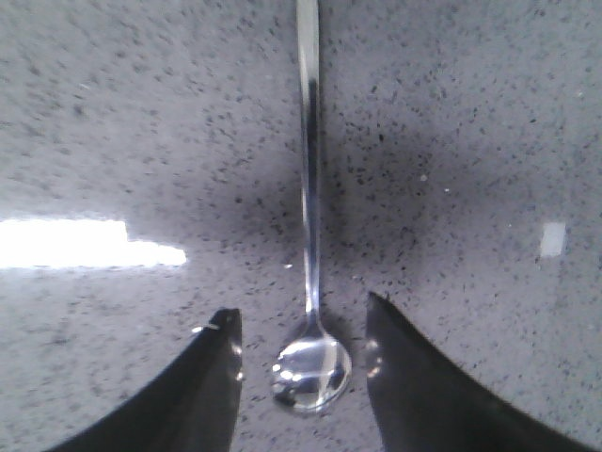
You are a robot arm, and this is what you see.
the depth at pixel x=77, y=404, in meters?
0.197 meters.
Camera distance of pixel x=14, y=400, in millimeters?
192 millimeters.
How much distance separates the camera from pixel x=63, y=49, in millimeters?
176 millimeters.
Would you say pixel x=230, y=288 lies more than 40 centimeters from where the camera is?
No.
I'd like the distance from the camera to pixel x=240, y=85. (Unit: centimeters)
18.8 centimeters.
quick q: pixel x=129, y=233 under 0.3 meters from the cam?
Yes.
